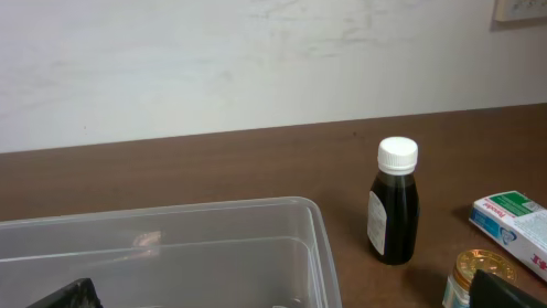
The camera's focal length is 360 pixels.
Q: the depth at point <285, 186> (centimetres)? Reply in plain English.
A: Roughly 46.4 centimeters.
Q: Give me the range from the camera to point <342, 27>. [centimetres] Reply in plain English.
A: Point <342, 27> sits about 58.1 centimeters away.
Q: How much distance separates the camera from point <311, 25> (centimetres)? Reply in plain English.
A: I'd estimate 58.2 centimeters.
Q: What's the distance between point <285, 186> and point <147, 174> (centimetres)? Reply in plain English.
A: About 21.4 centimeters, straight-line.
